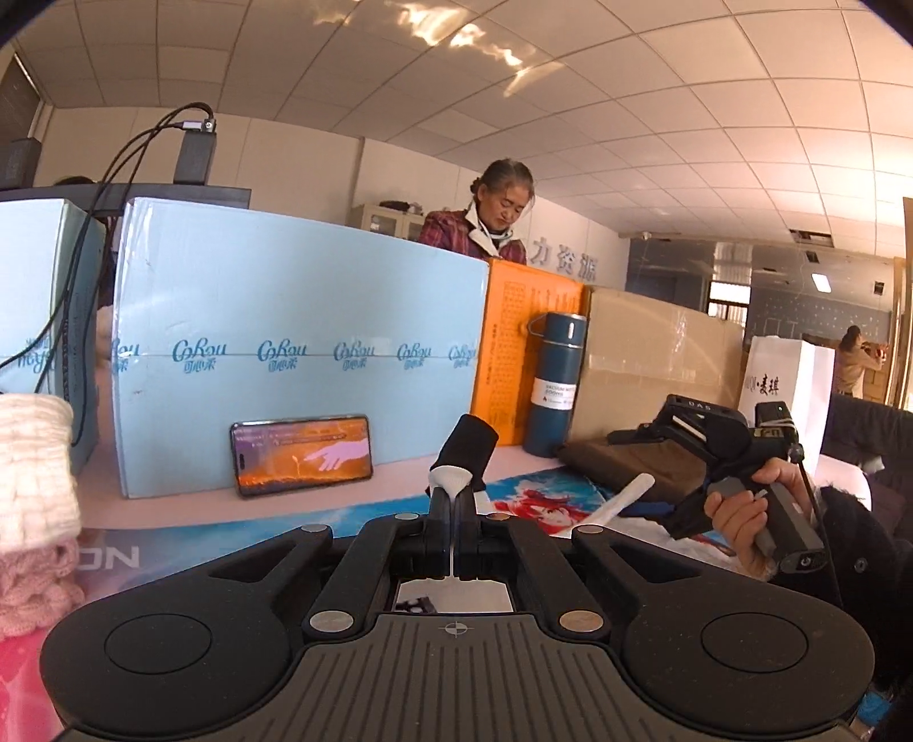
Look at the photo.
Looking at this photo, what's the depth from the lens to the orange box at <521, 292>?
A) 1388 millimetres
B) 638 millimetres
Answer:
B)
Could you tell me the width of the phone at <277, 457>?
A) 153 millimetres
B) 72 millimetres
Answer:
B)
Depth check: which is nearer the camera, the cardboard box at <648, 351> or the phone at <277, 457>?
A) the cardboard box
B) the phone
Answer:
B)
